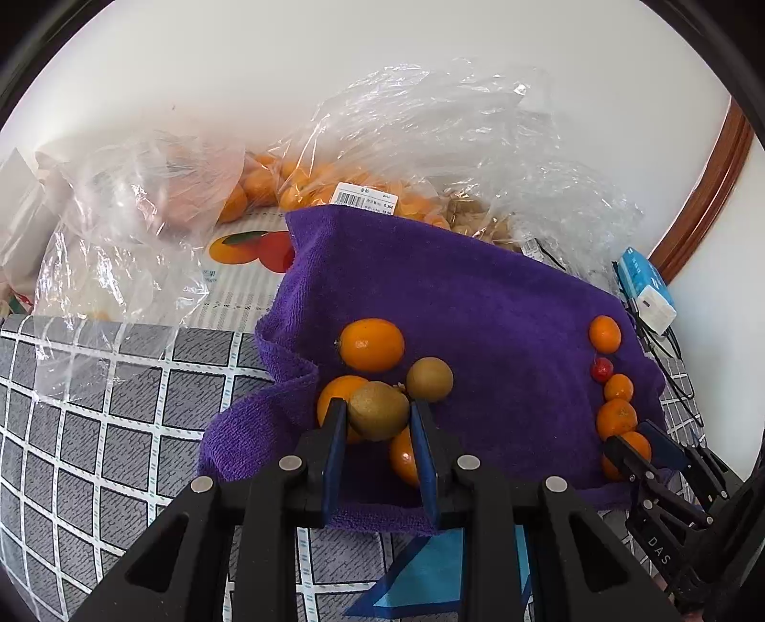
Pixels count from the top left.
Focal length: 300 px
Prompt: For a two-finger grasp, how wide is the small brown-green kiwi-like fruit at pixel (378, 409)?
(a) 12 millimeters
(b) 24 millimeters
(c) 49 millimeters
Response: b

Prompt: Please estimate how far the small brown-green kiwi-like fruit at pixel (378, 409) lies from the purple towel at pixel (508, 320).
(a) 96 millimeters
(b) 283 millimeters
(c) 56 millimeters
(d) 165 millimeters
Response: d

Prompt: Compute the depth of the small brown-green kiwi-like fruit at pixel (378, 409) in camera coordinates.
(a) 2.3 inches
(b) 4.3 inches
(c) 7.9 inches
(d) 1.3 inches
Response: b

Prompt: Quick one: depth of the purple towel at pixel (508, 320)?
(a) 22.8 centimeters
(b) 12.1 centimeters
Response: a

